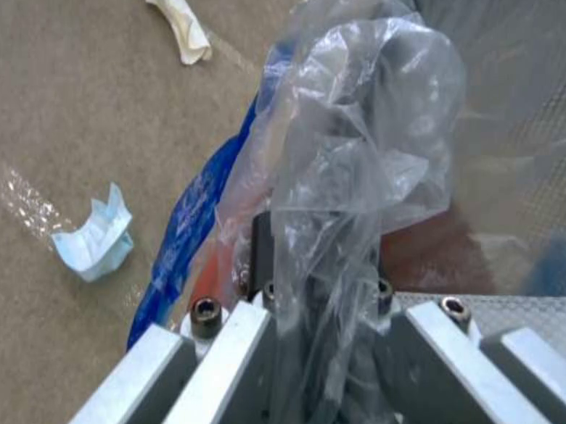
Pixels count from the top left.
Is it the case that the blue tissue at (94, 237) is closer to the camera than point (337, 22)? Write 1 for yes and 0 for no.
0
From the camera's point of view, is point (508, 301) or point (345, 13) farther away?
Point (508, 301).
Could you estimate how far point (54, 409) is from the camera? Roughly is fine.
38 cm, roughly.
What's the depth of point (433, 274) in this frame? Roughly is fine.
Looks like 23 cm.
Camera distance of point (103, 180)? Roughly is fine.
The camera is 55 cm from point (103, 180).
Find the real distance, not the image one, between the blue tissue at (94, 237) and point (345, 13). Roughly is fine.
Roughly 48 cm in a straight line.
